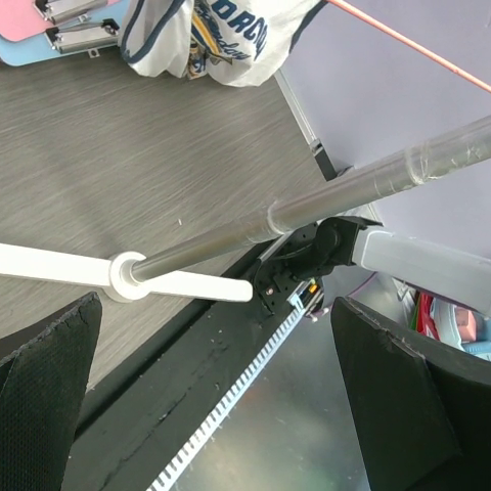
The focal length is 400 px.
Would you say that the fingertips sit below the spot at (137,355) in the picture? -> No.
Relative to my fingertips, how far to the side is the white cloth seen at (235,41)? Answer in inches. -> 0.5 inches right, roughly.
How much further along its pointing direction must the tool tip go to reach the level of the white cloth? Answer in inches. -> It's 14.7 inches.
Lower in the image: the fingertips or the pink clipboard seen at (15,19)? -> In the image, the fingertips appear lower than the pink clipboard seen at (15,19).
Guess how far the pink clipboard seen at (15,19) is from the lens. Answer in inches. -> Roughly 16.6 inches.
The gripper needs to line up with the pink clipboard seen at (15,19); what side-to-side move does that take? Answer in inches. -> From here, 8.6 inches left.
